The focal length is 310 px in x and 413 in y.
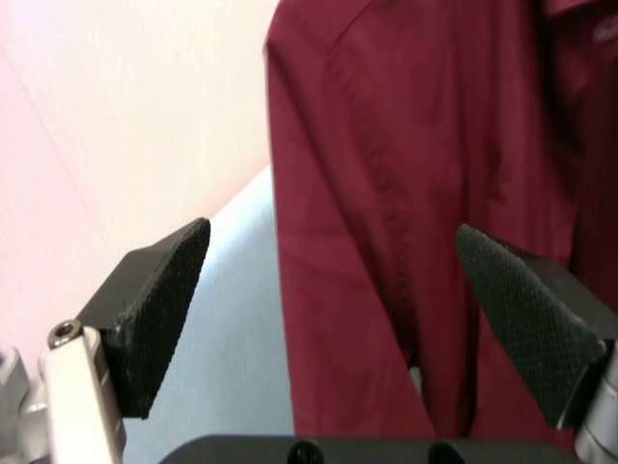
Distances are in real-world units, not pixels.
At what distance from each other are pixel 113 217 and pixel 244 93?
0.35m

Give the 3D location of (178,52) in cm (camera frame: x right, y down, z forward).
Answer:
(-24.0, -25.5, 58.5)

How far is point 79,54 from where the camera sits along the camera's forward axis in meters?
0.46

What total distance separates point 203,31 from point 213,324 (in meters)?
0.43

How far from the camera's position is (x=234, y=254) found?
58.1 cm

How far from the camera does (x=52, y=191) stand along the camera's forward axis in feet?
1.44

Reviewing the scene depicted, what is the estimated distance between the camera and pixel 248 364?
58.7 centimetres

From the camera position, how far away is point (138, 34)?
526 millimetres

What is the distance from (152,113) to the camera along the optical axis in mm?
547

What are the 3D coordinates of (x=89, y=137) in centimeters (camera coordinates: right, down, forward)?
(-32.8, -11.0, 47.1)

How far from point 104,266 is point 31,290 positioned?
0.302 ft

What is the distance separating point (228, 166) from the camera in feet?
2.25

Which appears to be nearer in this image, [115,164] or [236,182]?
[115,164]

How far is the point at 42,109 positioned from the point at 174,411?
0.37m

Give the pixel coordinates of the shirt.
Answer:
[407,214]

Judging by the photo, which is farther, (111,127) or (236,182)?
(236,182)

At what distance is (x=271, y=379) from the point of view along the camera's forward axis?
0.63 m
